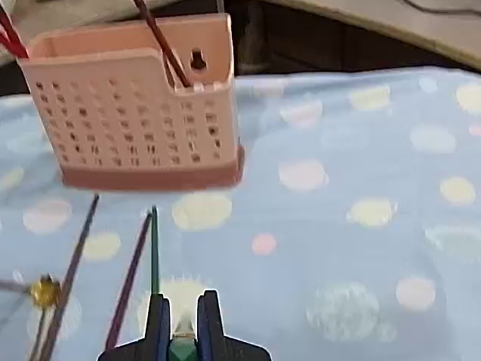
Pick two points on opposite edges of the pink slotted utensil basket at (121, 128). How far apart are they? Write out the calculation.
True size ≈ 16.0 cm
Edge pixels: (123, 24), (139, 191)
Size in the image = sqrt((139 - 123)^2 + (191 - 24)^2) = 168 px
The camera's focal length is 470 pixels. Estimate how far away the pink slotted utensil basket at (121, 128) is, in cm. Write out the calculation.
Distance = focal length * true size / size in the image = 470 * 16.0 / 168 = 44.8 cm
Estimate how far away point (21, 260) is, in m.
0.40
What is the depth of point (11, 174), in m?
0.50
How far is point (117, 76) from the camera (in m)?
0.37
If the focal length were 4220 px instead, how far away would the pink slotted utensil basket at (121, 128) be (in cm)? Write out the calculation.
Distance = focal length * true size / size in the image = 4220 * 16.0 / 168 = 401.9 cm
